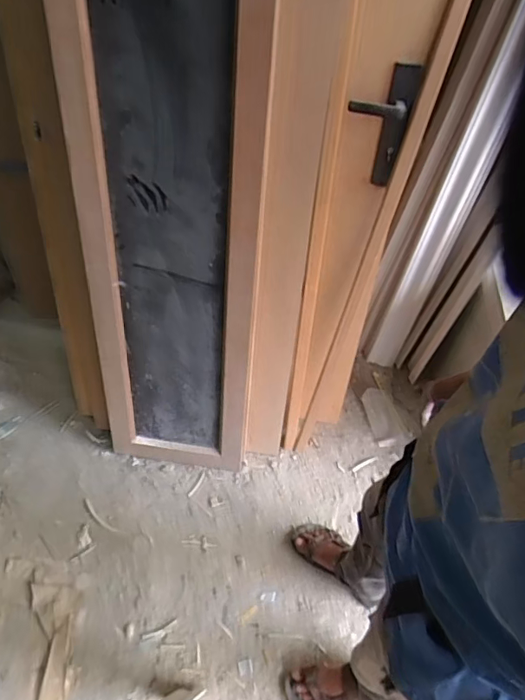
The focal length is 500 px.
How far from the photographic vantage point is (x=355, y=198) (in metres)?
1.203

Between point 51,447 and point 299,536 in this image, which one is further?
point 51,447

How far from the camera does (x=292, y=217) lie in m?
1.190

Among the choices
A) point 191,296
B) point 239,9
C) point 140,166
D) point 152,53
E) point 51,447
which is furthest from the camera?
point 51,447

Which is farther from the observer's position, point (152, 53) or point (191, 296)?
point (191, 296)

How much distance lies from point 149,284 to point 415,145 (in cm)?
70.0

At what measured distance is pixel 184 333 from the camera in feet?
4.202

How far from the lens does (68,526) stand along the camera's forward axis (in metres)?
1.448

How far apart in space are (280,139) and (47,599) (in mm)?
1302

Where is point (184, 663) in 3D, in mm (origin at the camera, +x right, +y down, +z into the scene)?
(-194, 784, 1245)

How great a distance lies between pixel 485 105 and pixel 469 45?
0.156m

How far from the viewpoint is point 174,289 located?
120.3cm

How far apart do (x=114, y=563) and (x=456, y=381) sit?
43.87 inches

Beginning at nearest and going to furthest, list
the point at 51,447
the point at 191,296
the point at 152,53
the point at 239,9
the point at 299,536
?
the point at 239,9, the point at 152,53, the point at 191,296, the point at 299,536, the point at 51,447

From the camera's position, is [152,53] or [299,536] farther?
[299,536]

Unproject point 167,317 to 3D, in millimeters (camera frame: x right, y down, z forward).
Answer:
(-237, -81, 1242)

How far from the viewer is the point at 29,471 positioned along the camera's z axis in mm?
1552

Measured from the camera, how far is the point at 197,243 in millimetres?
1133

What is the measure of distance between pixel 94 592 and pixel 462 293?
1.349 m

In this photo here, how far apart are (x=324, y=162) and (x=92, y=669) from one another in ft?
4.392

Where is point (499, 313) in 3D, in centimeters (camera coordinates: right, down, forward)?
(65.8, -10.2, 138.1)

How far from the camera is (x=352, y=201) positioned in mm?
1209

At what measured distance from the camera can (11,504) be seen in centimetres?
147.9
